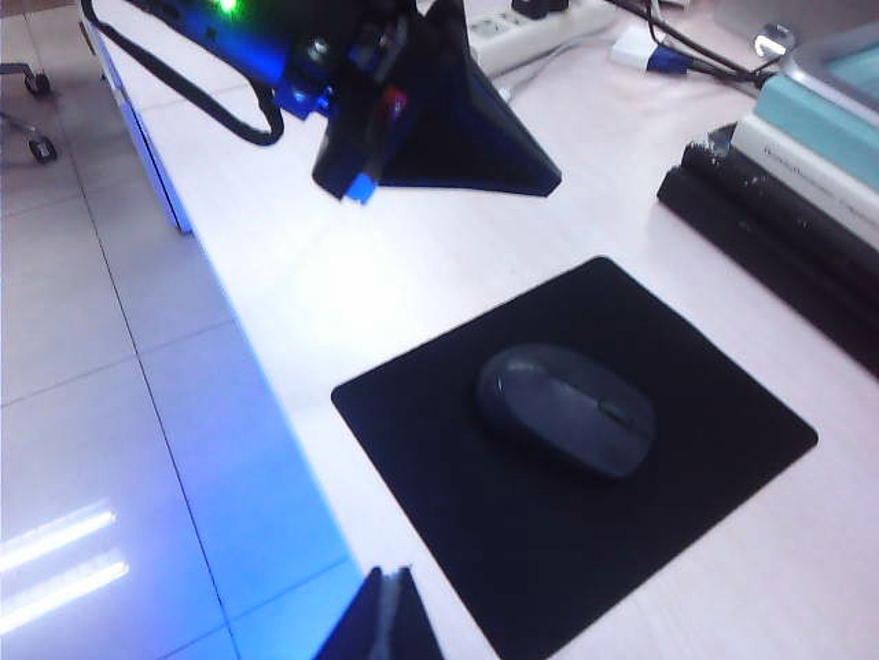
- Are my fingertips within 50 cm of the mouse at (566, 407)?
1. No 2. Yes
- 2.
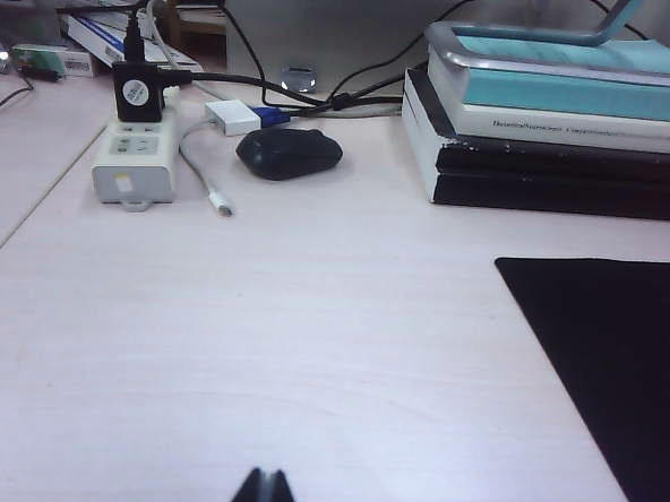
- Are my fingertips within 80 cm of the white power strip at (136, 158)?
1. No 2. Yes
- 2.
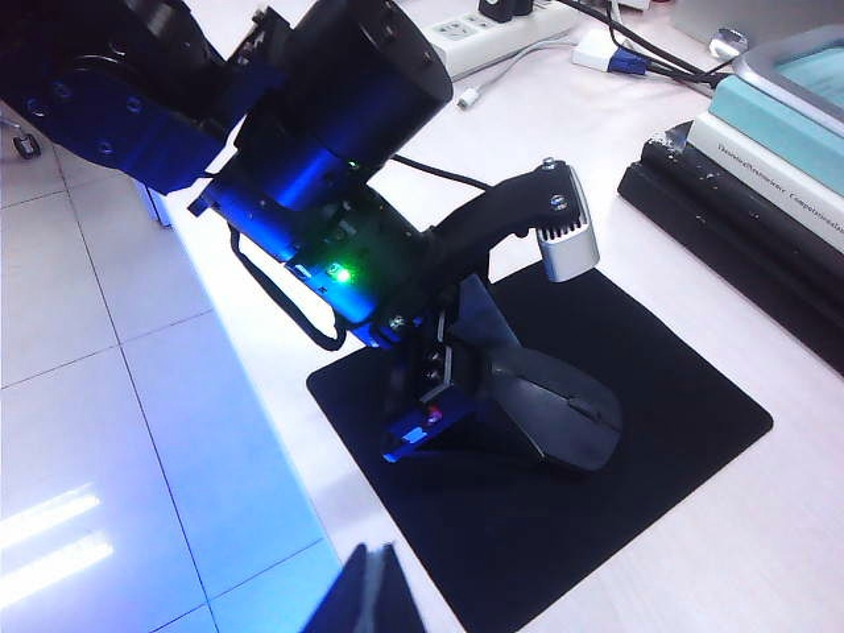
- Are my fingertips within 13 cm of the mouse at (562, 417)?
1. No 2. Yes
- 1.
